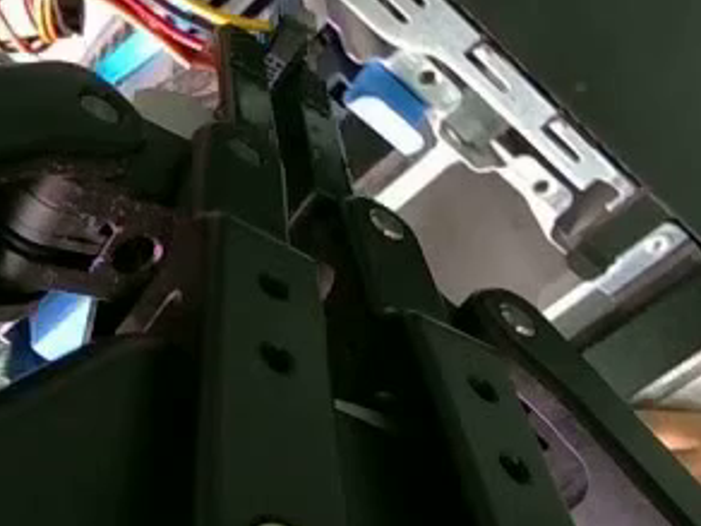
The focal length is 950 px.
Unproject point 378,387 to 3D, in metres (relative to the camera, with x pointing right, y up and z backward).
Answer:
(0.003, -0.013, -0.107)

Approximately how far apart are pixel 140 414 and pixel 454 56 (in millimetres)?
108

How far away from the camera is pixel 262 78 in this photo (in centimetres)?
14.7

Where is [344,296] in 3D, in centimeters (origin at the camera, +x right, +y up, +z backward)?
(-0.1, -0.4, -12.0)

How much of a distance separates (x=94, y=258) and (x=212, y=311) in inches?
1.19

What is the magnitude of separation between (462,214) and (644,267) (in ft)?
0.279

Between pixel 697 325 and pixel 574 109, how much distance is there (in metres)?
0.060

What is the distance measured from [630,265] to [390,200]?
0.162 ft

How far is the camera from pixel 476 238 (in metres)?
0.273

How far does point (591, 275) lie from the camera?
0.203 metres

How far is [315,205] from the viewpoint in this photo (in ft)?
0.440

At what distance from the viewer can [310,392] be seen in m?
0.084

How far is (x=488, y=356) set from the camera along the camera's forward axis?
0.352 feet

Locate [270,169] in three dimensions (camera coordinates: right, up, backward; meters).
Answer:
(-0.010, 0.012, -0.121)

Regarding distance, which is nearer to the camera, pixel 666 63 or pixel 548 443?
pixel 548 443

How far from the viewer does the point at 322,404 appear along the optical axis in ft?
0.276

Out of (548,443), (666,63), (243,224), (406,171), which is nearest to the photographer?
(243,224)

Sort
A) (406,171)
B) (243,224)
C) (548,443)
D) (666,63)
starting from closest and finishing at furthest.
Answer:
(243,224), (548,443), (666,63), (406,171)

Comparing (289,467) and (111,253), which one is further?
(111,253)

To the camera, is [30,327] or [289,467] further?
[30,327]

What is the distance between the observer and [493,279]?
10.11 inches

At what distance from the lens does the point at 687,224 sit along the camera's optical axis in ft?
0.638
